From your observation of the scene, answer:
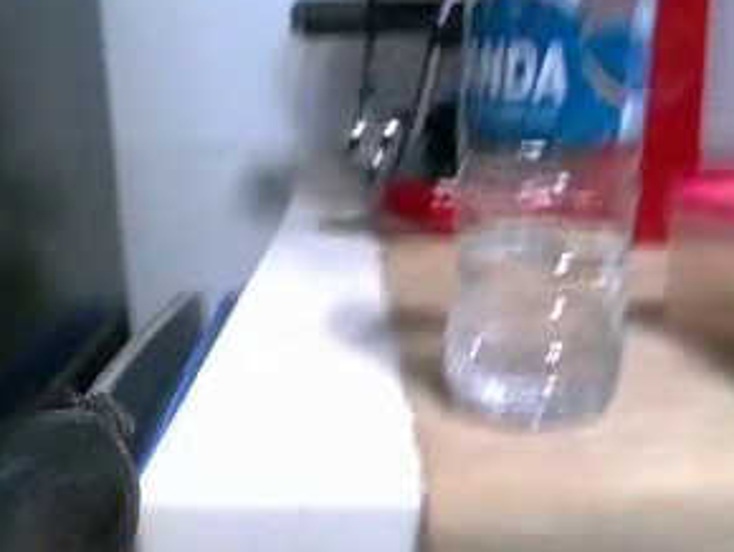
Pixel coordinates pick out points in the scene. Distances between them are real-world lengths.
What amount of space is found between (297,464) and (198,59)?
586 mm

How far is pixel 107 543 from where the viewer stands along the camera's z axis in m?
0.092

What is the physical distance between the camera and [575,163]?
13.50 inches

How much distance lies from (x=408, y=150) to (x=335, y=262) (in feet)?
0.406

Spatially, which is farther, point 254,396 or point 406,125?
point 406,125

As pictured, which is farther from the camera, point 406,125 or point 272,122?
point 272,122

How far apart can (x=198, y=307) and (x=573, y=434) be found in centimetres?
56.5

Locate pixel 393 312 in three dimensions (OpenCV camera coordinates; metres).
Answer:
(0.013, 0.019, 0.508)

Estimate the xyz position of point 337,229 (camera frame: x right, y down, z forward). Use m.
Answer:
(-0.020, -0.031, 0.703)

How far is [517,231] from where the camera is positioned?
35.4 centimetres

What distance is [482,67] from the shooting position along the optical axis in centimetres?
34.4

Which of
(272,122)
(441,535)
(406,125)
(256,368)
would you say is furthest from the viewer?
(272,122)

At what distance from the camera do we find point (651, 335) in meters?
0.464

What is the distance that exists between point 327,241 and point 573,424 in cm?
33.2

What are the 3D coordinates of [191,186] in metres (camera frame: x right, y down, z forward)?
(-0.148, -0.074, 0.875)

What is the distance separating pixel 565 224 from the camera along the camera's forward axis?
0.351m

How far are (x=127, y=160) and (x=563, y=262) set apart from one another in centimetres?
58.6

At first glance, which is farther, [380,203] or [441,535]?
[380,203]

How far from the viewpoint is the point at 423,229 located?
0.675m

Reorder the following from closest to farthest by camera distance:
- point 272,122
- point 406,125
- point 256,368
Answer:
1. point 256,368
2. point 406,125
3. point 272,122

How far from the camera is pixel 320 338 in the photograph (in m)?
0.470

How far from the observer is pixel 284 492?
1.074 ft

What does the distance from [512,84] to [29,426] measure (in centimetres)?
27.3
